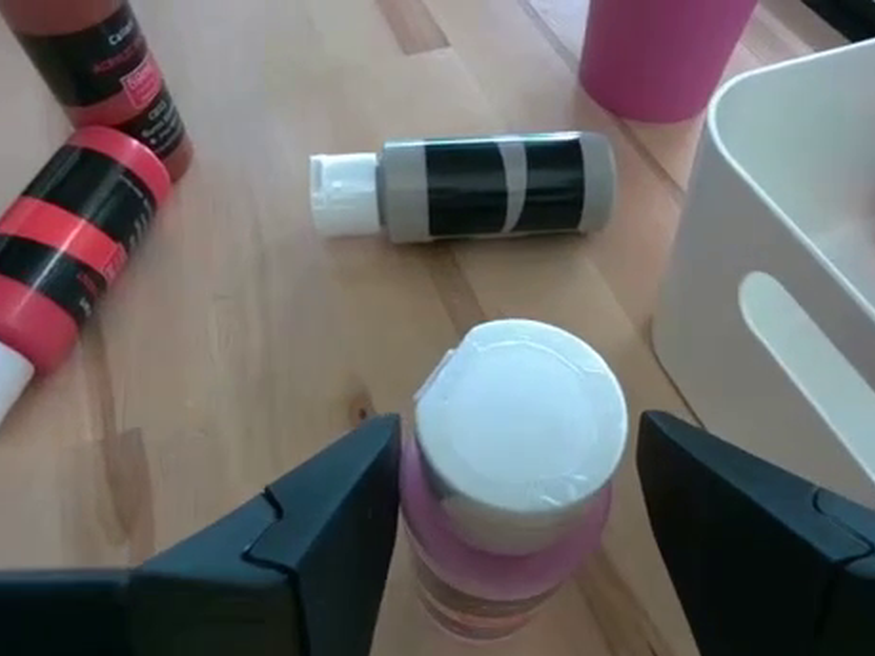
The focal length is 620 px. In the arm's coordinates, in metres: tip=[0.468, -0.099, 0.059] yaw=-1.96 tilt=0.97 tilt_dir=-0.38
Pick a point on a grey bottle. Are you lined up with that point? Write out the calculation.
Grey bottle: at (469, 189)
Where the gripper would land if lowered straight down: (534, 443)
Error right in the picture ~ -0.013 m
Error up in the picture ~ 0.103 m
Picture right, in the arm's axes = (cos(yaw), sin(yaw)) = (cos(-1.96), sin(-1.96)) = (-0.379, -0.925)
Picture up, in the arm's axes = (-sin(yaw), cos(yaw)) = (0.925, -0.379)
Move = error right * picture right + error up * picture up = -0.013 * (-0.379, -0.925) + 0.103 * (0.925, -0.379) = (0.100, -0.027) m
New position = tip + move = (0.468, -0.099) + (0.100, -0.027) = (0.568, -0.126) m
Length of the move = sqrt(0.100**2 + (-0.027)**2) = 0.104 m
Lined up (within 0.02 m)? 0.104 >= 0.02, so no
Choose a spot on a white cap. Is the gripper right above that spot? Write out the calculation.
White cap: at (511, 449)
Where the gripper would land if lowered straight down: (534, 443)
Error right in the picture ~ -0.005 m
Error up in the picture ~ -0.012 m
Picture right, in the arm's axes = (cos(yaw), sin(yaw)) = (cos(-1.96), sin(-1.96)) = (-0.379, -0.925)
Picture up, in the arm's axes = (-sin(yaw), cos(yaw)) = (0.925, -0.379)
Move = error right * picture right + error up * picture up = -0.005 * (-0.379, -0.925) + (-0.012) * (0.925, -0.379) = (-0.009, 0.009) m
New position = tip + move = (0.468, -0.099) + (-0.009, 0.009) = (0.459, -0.090) m
Length of the move = sqrt((-0.009)**2 + 0.009**2) = 0.013 m
Lined up (within 0.02 m)? 0.013 < 0.02, so yes
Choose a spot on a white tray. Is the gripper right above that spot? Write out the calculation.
White tray: at (784, 344)
Where the gripper would land if lowered straight down: (534, 443)
Error right in the picture ~ 0.059 m
Error up in the picture ~ 0.032 m
Picture right, in the arm's axes = (cos(yaw), sin(yaw)) = (cos(-1.96), sin(-1.96)) = (-0.379, -0.925)
Picture up, in the arm's axes = (-sin(yaw), cos(yaw)) = (0.925, -0.379)
Move = error right * picture right + error up * picture up = 0.059 * (-0.379, -0.925) + 0.032 * (0.925, -0.379) = (0.007, -0.067) m
New position = tip + move = (0.468, -0.099) + (0.007, -0.067) = (0.475, -0.166) m
Length of the move = sqrt(0.007**2 + (-0.067)**2) = 0.067 m
Lined up (within 0.02 m)? 0.067 >= 0.02, so no
